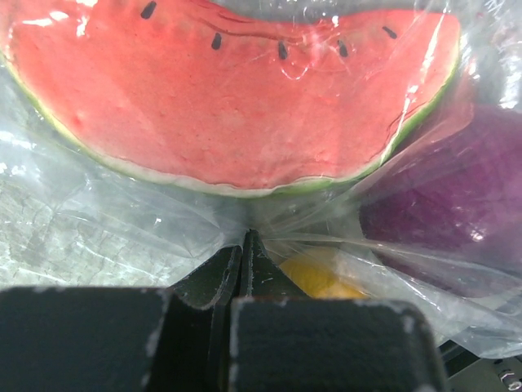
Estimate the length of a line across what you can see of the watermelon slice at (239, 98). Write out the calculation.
Physical size ≈ 13.1 cm
Opposite edges: (23, 88), (427, 108)
Apparent size = sqrt((427 - 23)^2 + (108 - 88)^2) = 404 px
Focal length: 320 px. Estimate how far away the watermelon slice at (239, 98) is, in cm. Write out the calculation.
Distance from the camera = focal length * physical size / apparent size = 320 * 13.1 / 404 = 10.4 cm
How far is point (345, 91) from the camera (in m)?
0.11
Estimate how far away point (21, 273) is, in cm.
15.1
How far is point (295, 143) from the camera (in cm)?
11.0
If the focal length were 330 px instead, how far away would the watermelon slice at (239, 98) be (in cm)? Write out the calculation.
Distance from the camera = focal length * physical size / apparent size = 330 * 13.1 / 404 = 10.7 cm
